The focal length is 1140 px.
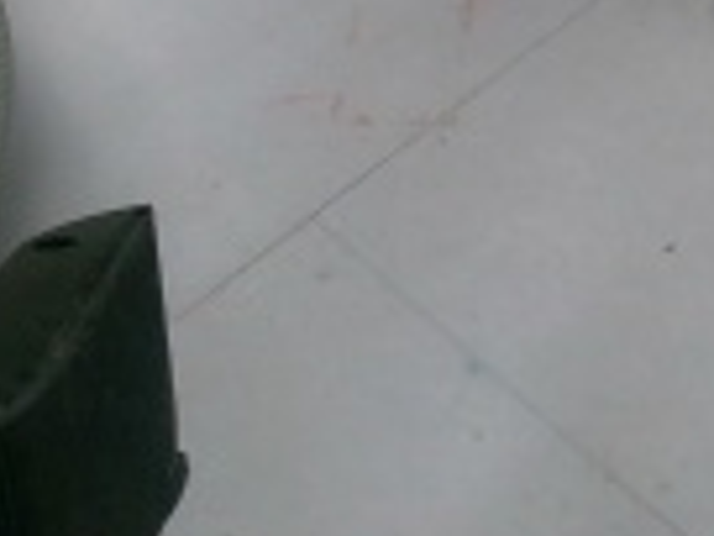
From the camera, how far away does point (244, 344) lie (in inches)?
7.69

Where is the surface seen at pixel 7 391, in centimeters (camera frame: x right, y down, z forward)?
(-2.4, 0.9, 8.0)

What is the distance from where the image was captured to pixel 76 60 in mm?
239

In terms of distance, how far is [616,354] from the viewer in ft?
0.61

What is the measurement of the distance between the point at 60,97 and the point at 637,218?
0.12 m

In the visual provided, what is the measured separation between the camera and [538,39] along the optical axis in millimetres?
227

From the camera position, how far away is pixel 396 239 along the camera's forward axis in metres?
0.20

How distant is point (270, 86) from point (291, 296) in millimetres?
49

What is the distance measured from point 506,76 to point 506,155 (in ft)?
0.06

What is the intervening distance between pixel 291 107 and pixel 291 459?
0.07 metres

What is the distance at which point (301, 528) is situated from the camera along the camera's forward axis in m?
0.17

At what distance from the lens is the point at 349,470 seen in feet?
0.59

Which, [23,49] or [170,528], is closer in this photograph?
[170,528]

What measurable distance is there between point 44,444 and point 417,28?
16.7 centimetres

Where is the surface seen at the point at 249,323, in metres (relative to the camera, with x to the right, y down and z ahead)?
(-0.018, 0.010, 0.198)

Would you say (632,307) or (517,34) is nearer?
(632,307)

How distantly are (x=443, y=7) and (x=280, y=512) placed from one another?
0.364ft

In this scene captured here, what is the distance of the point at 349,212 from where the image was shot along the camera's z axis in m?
0.21

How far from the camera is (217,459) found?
18.3 centimetres

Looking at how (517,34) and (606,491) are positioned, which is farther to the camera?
(517,34)

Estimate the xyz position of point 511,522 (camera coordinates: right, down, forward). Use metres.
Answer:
(0.024, 0.039, 0.171)
